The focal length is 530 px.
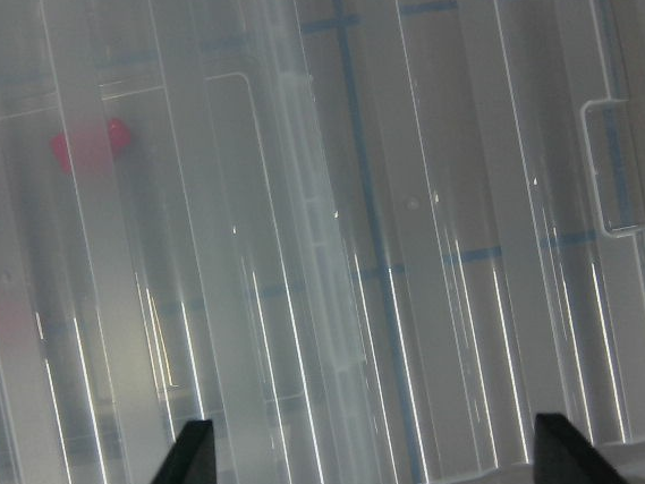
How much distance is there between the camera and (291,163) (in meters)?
0.500

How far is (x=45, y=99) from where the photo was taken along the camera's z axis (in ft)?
1.628

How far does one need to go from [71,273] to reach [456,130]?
387 mm

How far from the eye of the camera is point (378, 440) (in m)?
0.504

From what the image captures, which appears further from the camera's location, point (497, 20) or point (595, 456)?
point (497, 20)

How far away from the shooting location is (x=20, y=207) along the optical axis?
49.9cm

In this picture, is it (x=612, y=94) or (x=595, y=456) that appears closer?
(x=595, y=456)

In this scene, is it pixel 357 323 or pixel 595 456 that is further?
pixel 357 323

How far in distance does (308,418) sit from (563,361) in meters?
0.251

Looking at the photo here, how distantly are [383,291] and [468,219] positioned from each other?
0.107 m

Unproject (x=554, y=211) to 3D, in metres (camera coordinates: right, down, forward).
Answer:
(0.222, -0.029, 0.500)

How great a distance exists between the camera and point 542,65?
49.7 centimetres

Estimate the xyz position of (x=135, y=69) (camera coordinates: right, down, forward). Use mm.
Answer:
(-175, -162, 496)

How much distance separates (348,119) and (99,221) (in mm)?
253

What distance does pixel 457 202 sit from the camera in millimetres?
500

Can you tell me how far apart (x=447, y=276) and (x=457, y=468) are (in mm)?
185

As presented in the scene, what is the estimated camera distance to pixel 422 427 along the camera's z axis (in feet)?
1.654

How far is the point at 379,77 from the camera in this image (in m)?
0.498

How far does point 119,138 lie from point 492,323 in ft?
1.291

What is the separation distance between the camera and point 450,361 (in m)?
0.503

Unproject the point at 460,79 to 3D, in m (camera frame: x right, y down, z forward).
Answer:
(0.131, -0.154, 0.498)
